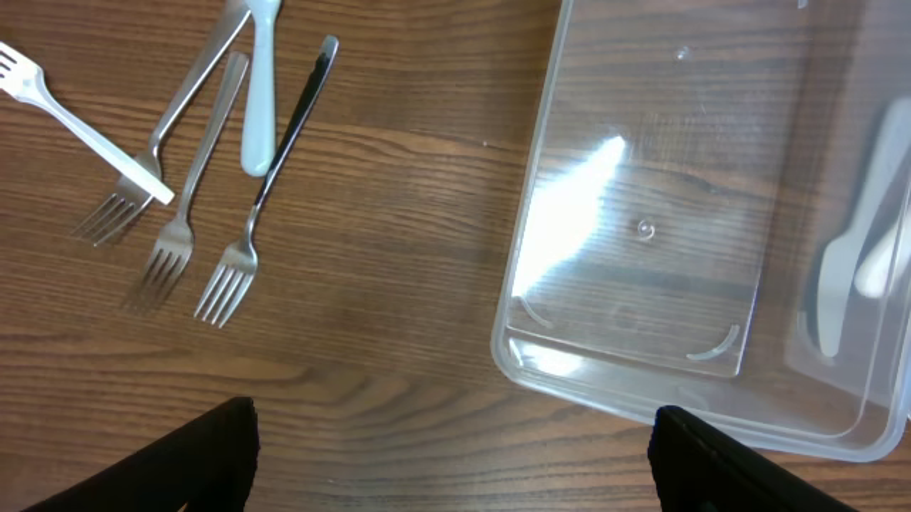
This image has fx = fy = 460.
**Question:** If someone meant to list the white fork at pixel (x=23, y=84) and the metal fork at pixel (x=235, y=270) from right to left but mistakenly went left to right, which would they name first, the white fork at pixel (x=23, y=84) or the metal fork at pixel (x=235, y=270)?
**Answer:** the white fork

**Question:** To turn away from the white fork at pixel (x=23, y=84), should the wrist camera pan left or right?
**Answer:** right

**Question:** If this image were projected onto a see-through screen, is the metal fork at pixel (x=235, y=270) on the left or right for viewers behind the screen?
**Answer:** right

**Question:** If the image is revealed gradually from the bottom up, which of the metal fork at pixel (x=235, y=270) or the white fork at pixel (x=23, y=84) appears last?
**Answer:** the white fork

